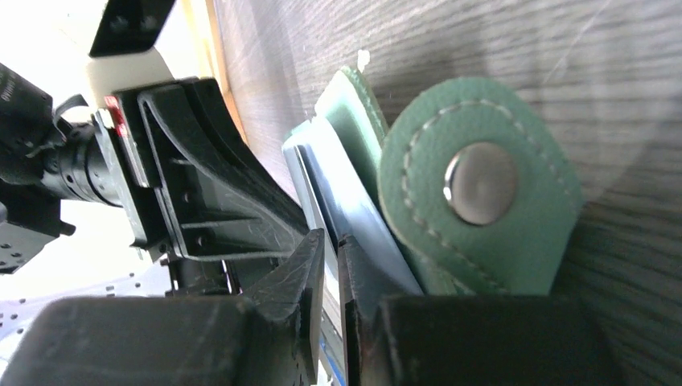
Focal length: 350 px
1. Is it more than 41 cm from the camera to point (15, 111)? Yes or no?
No.
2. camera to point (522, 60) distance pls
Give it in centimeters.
6 cm or so.
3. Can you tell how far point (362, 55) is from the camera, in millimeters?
It's about 116 mm away.
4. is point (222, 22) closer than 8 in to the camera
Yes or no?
No.
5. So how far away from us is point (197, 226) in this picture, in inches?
Roughly 8 in from the viewpoint.
